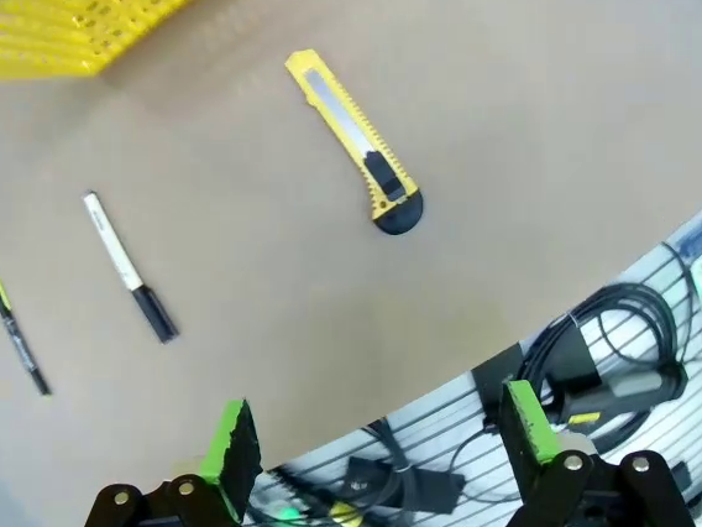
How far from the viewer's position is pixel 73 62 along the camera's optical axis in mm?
249

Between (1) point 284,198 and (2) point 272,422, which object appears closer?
(1) point 284,198

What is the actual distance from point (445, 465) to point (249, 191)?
1.322ft

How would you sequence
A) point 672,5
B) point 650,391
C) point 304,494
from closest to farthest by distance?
point 672,5 → point 650,391 → point 304,494

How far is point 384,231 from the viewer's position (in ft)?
1.01

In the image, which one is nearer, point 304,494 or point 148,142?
point 148,142

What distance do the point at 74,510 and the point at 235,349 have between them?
32.0 centimetres

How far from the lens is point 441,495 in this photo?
1.641ft

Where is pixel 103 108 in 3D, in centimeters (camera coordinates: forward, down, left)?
(30.6, -12.5, 19.8)

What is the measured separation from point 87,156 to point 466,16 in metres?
0.31

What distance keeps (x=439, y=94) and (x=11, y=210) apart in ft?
1.25

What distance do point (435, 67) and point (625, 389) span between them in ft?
1.31

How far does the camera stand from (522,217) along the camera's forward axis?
0.30 m

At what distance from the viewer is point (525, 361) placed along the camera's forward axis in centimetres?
46.1

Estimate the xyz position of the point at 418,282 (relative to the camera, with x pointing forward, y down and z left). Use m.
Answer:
(0.318, 0.014, -0.048)

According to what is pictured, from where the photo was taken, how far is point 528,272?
1.024 feet

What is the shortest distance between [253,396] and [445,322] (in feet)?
0.53

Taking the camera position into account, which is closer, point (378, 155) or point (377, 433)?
point (378, 155)

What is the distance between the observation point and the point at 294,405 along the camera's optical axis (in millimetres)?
342

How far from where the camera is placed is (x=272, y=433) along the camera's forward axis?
348mm

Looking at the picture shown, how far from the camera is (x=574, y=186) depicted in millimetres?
298

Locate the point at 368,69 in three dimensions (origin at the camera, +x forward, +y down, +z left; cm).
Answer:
(29.2, -13.5, -1.3)

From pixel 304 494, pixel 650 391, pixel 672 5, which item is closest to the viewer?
pixel 672 5
